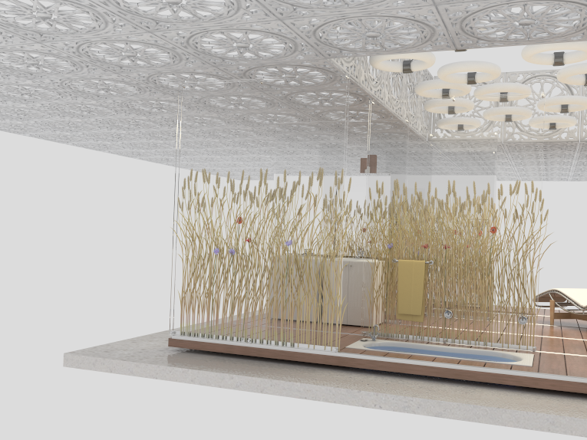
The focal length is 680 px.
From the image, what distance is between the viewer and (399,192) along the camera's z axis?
7.44m

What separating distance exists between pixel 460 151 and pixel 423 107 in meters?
0.62

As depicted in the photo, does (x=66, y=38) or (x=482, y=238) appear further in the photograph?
(x=482, y=238)

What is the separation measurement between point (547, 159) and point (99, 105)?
906 centimetres

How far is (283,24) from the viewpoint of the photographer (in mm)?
5574

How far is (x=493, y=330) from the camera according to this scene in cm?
706

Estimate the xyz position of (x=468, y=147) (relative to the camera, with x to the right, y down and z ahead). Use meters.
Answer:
(1.82, -0.76, 7.20)

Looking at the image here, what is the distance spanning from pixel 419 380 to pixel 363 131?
12.6 ft

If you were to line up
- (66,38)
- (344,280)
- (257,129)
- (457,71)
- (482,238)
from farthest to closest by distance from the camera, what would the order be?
(344,280) > (457,71) > (482,238) > (257,129) > (66,38)

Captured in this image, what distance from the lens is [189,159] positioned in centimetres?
694

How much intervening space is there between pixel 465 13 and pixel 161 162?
12.6m

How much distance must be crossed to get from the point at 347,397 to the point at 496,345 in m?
2.19

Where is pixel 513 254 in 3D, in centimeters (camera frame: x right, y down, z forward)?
(224, 36, 701)

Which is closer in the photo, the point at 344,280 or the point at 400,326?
the point at 400,326

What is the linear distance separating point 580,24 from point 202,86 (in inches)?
138

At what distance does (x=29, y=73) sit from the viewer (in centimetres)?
755

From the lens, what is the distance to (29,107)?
9.76 meters

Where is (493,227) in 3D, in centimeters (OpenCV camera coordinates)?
(206, 8, 709)

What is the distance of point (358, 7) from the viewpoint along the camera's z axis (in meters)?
5.11

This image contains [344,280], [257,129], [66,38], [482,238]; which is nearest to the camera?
[66,38]

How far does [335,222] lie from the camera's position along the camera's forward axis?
20.9ft

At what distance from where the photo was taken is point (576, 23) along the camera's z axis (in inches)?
213

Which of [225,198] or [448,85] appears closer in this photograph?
[225,198]
